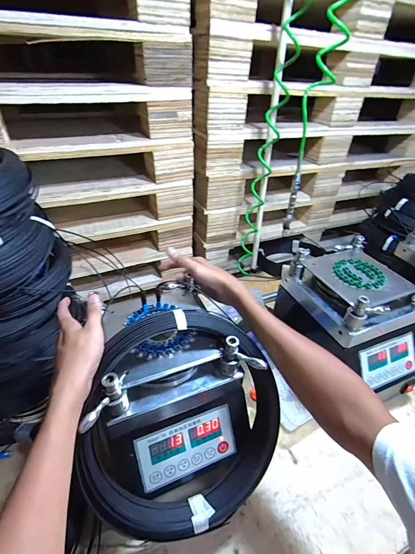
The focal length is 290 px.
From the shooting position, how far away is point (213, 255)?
3.519 feet

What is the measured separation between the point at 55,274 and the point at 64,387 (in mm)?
352

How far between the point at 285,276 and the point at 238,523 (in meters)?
0.485

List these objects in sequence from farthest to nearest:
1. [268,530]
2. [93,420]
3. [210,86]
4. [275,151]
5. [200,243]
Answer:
[275,151] > [200,243] > [210,86] > [268,530] > [93,420]

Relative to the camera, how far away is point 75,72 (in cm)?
101.5

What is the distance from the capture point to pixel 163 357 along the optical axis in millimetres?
429

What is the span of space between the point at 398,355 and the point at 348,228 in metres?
0.945

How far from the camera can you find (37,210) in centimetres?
60.6

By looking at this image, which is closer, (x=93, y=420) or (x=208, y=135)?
(x=93, y=420)

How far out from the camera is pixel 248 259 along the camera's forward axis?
1.158 m

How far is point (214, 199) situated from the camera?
950mm

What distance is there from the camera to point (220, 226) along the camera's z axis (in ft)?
3.342

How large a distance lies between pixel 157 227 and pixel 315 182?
61.4cm

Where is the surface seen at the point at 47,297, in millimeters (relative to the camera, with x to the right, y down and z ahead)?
(-324, 42, 585)

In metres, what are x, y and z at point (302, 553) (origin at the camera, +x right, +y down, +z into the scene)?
(0.153, 0.446, 0.467)

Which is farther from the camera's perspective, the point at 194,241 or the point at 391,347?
the point at 194,241

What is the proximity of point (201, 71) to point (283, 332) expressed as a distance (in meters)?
0.720

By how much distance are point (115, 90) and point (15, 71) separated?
20.27 inches

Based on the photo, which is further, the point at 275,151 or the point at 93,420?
the point at 275,151

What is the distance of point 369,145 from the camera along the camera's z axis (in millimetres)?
1238

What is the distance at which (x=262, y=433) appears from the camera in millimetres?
477

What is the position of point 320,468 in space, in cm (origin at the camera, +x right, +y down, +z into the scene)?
(22.1, 37.5, 56.7)

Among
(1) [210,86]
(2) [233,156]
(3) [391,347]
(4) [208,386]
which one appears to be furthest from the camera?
(2) [233,156]
